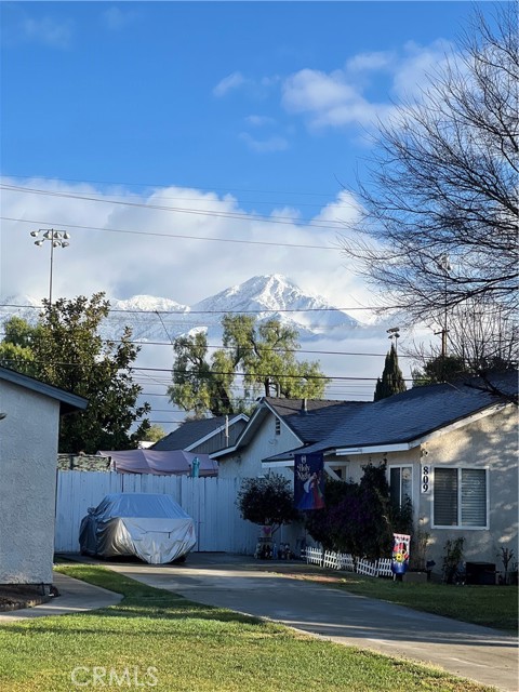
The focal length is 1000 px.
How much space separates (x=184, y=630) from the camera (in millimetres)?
12141

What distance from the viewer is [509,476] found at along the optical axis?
2339 centimetres

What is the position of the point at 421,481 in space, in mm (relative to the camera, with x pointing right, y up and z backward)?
(3641, -3057, -22484)

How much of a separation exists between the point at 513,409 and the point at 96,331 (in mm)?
20608

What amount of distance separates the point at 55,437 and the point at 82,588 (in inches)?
114

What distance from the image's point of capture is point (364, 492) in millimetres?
23469

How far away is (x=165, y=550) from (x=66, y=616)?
10108 mm

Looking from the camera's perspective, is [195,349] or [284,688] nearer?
[284,688]

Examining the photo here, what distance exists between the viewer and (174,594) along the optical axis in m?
16.6

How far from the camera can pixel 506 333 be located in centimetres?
1377

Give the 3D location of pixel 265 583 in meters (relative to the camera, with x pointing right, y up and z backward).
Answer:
(0.12, -4.66, -19.61)

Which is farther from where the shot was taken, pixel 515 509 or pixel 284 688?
pixel 515 509

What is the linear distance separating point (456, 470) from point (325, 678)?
13890 millimetres

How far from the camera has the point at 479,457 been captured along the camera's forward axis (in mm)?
23125

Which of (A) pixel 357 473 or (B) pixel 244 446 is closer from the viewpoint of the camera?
(A) pixel 357 473

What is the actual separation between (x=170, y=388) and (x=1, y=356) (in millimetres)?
10437

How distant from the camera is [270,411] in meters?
31.8

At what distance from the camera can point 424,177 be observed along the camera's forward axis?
544 inches

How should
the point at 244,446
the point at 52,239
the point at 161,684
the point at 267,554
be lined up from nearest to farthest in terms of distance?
the point at 161,684, the point at 267,554, the point at 244,446, the point at 52,239

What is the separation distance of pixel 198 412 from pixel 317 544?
37438 millimetres

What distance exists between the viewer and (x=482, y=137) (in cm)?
1364

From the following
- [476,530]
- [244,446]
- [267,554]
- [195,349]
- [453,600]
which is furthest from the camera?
[195,349]

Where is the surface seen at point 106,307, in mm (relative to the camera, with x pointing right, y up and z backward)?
(-6102, 1531, -39812)
